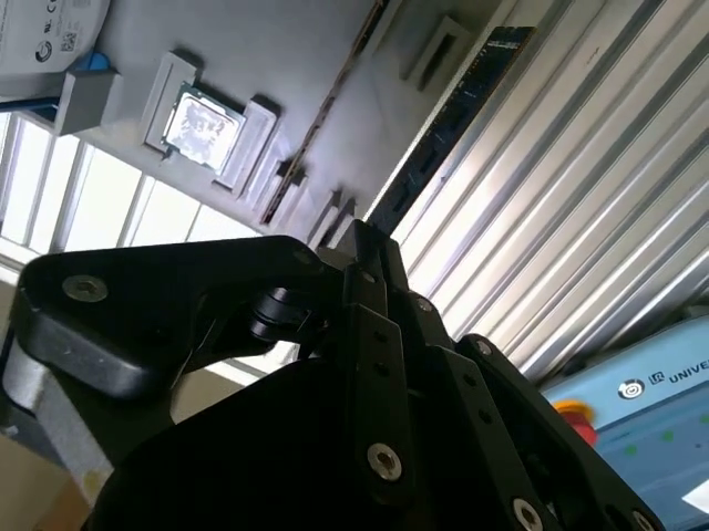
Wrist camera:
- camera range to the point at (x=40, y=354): 6.7 cm
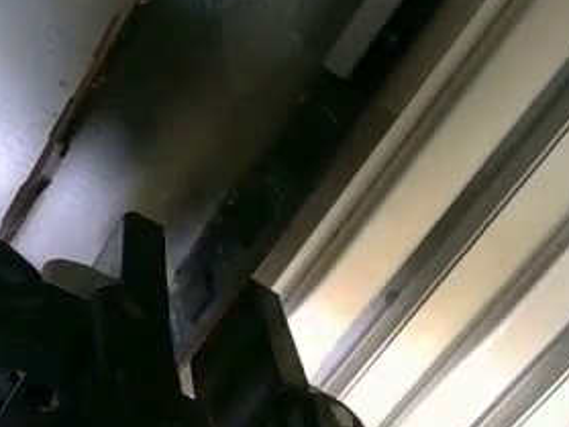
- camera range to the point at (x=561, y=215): 17.7 cm
